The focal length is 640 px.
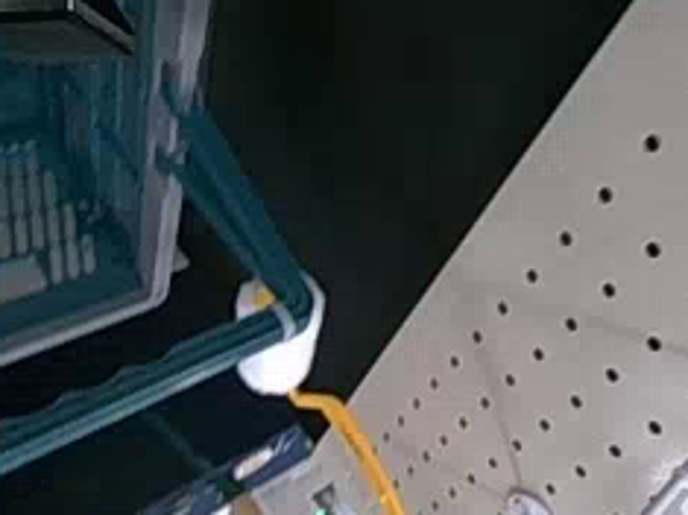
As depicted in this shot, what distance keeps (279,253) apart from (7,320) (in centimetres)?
19.7

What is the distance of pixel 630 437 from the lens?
0.27 meters

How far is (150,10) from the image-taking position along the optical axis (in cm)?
28.0

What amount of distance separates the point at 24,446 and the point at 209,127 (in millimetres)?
150

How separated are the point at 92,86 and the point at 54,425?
221mm

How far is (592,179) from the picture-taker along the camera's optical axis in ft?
0.80

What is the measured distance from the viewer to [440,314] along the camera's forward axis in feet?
1.14

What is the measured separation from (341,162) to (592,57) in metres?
0.18

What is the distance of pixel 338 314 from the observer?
465mm

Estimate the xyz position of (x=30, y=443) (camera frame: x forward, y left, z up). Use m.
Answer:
(0.208, 0.095, -0.058)

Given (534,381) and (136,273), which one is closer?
(534,381)

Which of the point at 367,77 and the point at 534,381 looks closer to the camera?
the point at 534,381

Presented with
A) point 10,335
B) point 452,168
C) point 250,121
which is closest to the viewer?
point 452,168

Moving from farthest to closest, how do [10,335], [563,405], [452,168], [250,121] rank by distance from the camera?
[250,121] > [10,335] > [452,168] > [563,405]

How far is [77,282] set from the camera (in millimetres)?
411

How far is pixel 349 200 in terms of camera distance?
39.7cm

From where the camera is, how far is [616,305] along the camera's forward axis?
252 mm

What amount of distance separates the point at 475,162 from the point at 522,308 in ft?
0.24

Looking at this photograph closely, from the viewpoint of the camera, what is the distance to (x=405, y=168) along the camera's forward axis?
347 mm

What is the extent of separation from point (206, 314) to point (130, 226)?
21.0 cm

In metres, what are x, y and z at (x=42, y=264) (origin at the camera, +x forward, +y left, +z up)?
(0.414, 0.179, -0.006)

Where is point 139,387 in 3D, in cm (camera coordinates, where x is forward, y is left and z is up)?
(22.7, 6.9, -4.5)
